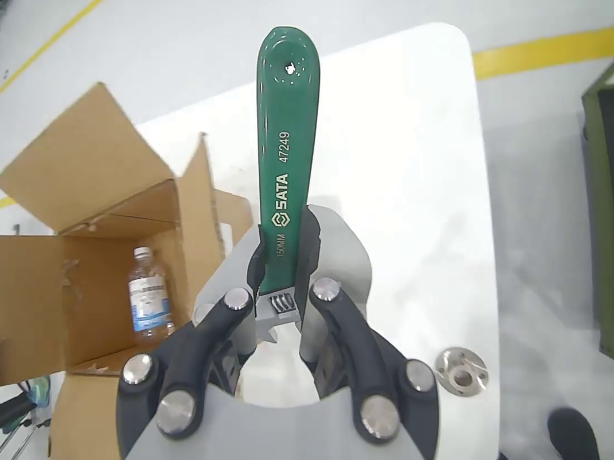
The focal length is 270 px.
Judging sizes from this photo as if everything were the same distance away, would you underestimate or overestimate the size of the bottle at [153, 325] relative to the round metal flange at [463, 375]? -> underestimate
If the image's left-right axis were kept as is, which side of the bottle at [153, 325] would the round metal flange be on: left or right? -> right
If someone denied that the round metal flange is farther from the camera than the bottle at [153, 325], would they be right or wrong? -> right
To get the round metal flange out of the picture by the longest sideways route, do I slide it right or left? -> left
